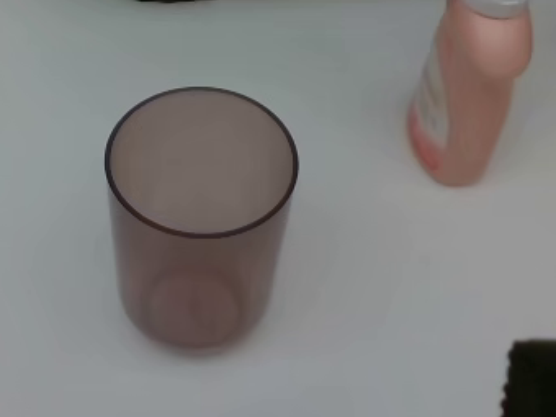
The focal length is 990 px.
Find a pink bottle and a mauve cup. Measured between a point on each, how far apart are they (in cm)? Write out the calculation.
Pink bottle: pixel (483, 44), depth ≈ 41.3 cm
Mauve cup: pixel (203, 162), depth ≈ 40.0 cm
Difference across the image ≈ 12.6 cm
Depth difference = 41.3 − 40.0 = 1.3 cm
Straight-line distance = √(difference across the image² + depth difference²) = √(12.6² + 1.3²) = 12.7 cm
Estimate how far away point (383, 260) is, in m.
0.445
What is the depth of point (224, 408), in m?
0.398
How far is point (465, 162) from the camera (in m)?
0.459
